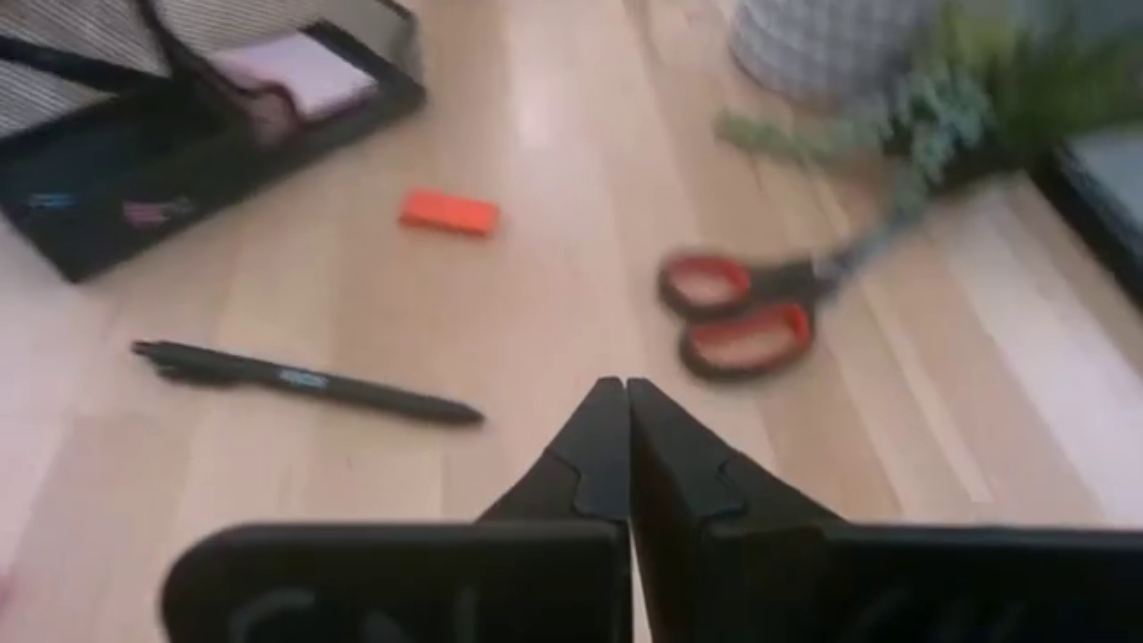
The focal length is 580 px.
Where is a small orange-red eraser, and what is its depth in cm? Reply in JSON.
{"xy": [442, 211], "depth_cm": 29.8}
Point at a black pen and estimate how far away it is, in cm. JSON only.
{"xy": [197, 365], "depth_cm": 23.3}
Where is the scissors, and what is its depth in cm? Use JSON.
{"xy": [743, 302], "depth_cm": 28.4}
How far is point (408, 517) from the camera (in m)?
0.217
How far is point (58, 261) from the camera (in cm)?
24.3
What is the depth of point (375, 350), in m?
0.256
